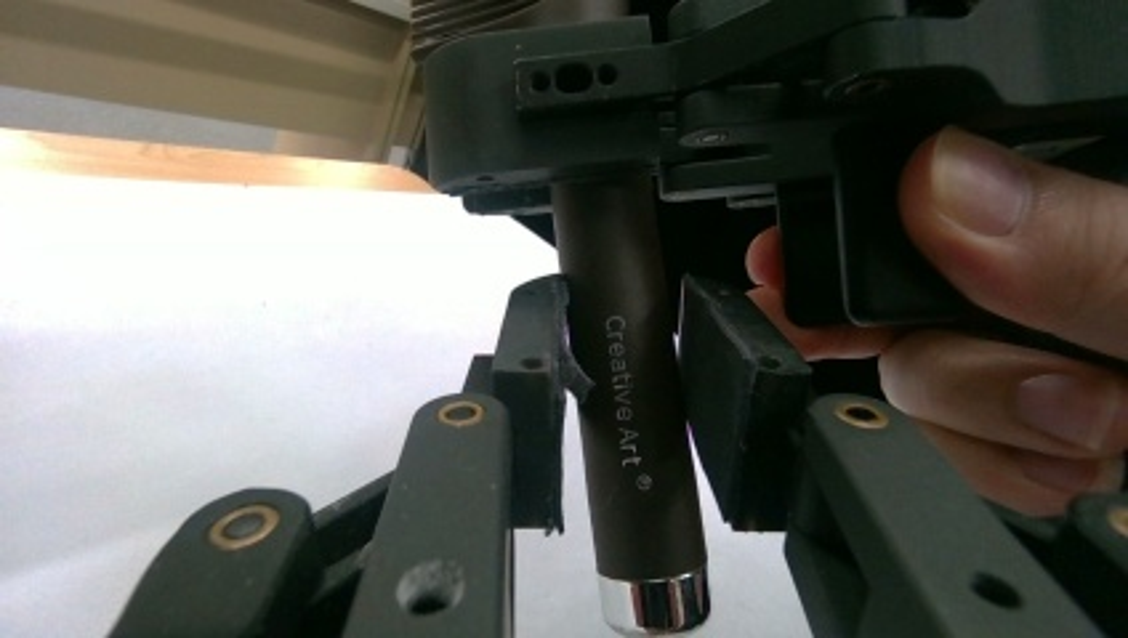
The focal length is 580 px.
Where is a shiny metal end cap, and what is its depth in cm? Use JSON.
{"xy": [653, 607], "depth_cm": 8.9}
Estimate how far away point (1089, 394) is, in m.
0.090
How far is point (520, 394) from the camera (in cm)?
7.7
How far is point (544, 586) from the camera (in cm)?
18.4
